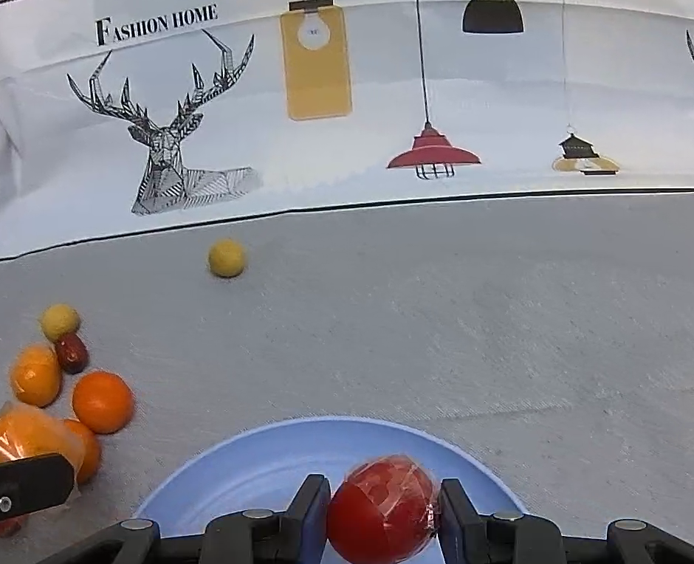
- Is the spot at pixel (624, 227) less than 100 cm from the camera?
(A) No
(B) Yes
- (B) Yes
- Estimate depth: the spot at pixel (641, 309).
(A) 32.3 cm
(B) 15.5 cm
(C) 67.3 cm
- (A) 32.3 cm
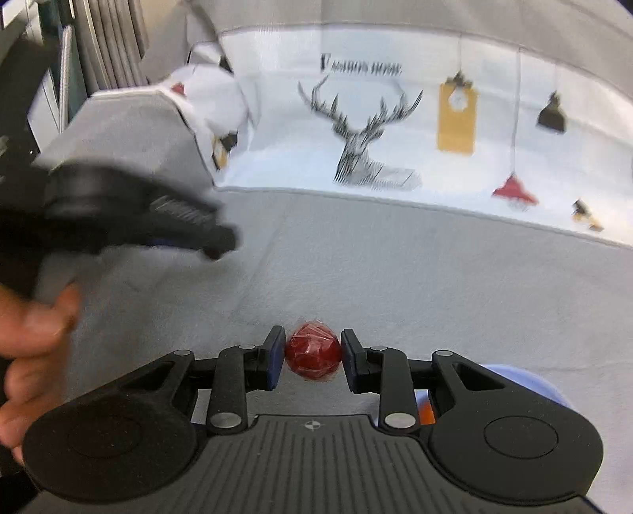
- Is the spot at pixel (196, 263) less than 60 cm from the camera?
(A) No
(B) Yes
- (B) Yes
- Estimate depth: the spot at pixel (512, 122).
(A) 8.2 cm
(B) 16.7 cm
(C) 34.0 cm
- (C) 34.0 cm
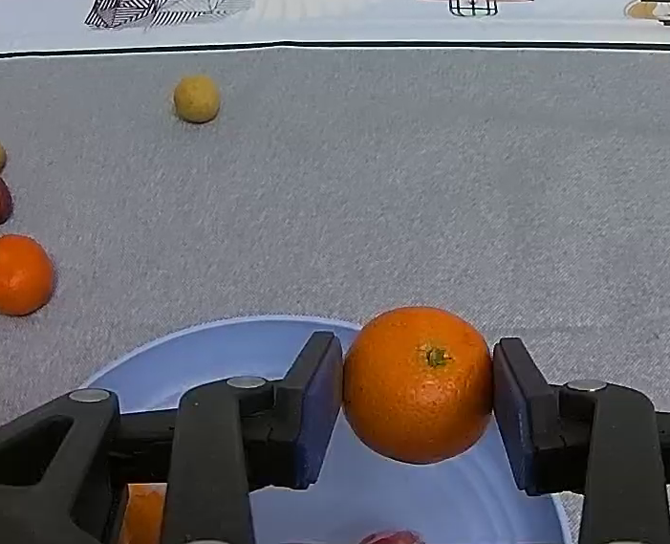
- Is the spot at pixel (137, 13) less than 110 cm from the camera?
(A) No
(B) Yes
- (B) Yes
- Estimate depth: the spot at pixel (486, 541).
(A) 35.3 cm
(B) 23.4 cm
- (B) 23.4 cm
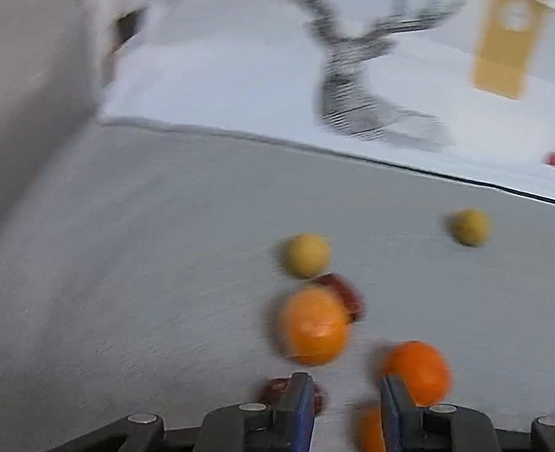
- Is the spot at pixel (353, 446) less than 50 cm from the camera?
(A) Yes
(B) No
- (A) Yes
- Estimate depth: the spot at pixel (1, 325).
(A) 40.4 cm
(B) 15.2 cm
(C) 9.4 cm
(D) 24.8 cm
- (D) 24.8 cm
